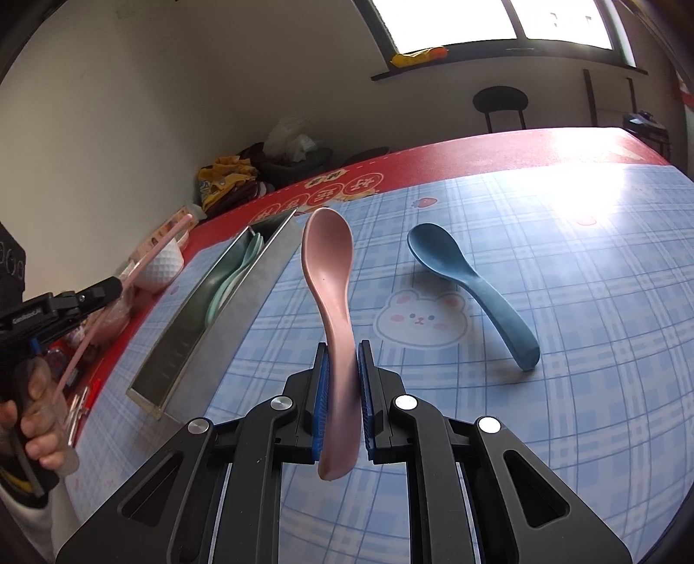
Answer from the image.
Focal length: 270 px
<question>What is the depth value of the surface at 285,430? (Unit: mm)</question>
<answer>69</answer>
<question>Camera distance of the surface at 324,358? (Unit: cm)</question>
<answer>10.6</answer>
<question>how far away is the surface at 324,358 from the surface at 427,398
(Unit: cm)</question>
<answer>6.9</answer>
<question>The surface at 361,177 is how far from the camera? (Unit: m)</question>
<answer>0.447</answer>
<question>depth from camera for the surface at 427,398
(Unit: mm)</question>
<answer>134</answer>
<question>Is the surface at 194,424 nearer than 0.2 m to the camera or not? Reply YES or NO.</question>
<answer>YES.</answer>
